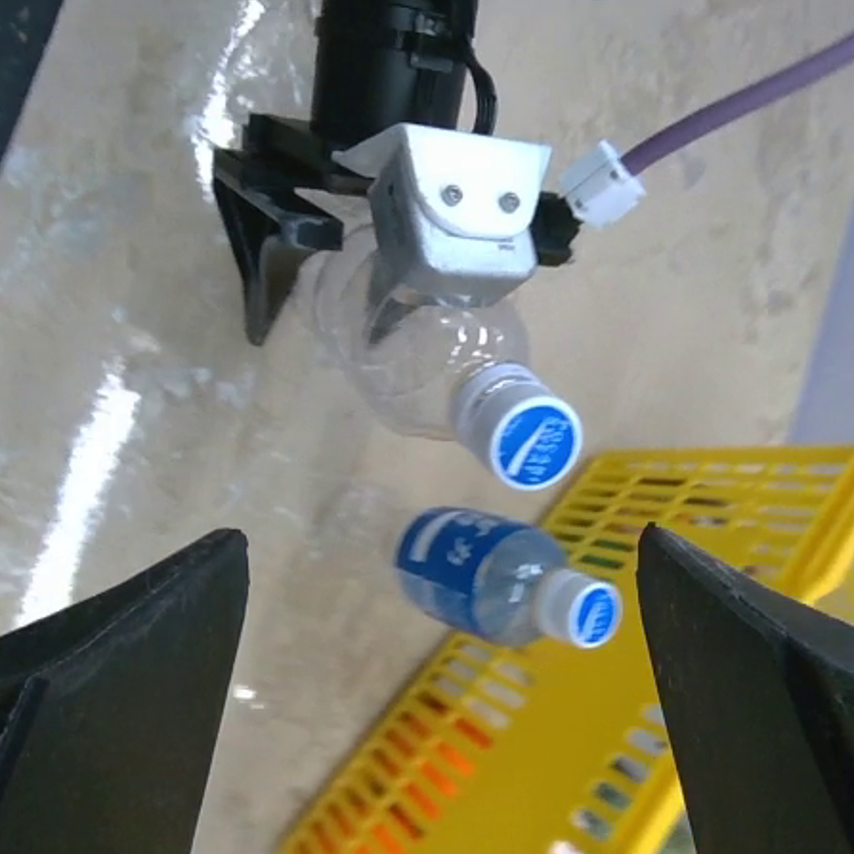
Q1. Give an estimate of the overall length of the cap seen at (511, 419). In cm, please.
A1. 4.1 cm

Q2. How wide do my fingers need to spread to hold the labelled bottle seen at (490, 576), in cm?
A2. 5.7 cm

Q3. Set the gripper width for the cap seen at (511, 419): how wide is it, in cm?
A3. 2.7 cm

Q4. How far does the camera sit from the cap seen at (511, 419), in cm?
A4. 21.4 cm

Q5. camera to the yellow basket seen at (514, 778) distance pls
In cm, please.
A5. 40.0 cm

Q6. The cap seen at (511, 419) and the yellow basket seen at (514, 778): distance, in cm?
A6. 26.2 cm

